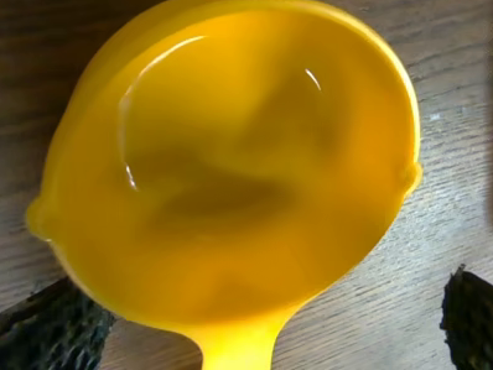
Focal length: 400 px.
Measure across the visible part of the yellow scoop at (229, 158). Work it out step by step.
True span ≈ 6.3 cm
Endpoints: (125, 317), (330, 7)
Span in the image = √((330 − 125)² + (317 − 7)²) = 372 px
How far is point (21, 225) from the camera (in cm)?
8.6
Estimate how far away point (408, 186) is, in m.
0.080
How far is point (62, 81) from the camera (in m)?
0.080
